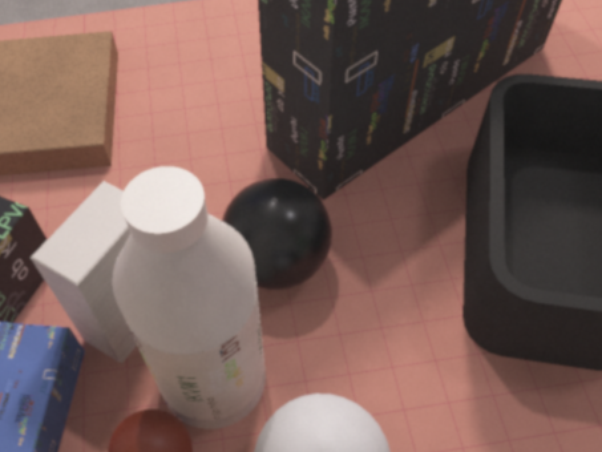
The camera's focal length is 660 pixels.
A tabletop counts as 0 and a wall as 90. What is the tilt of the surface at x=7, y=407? about 0°
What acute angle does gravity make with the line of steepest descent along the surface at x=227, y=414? about 0°
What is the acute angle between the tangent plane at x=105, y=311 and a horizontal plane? about 90°
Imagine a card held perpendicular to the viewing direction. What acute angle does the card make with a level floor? about 35°
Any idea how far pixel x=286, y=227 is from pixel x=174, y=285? about 12.0 cm
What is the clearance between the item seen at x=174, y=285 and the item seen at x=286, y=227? about 2.1 cm
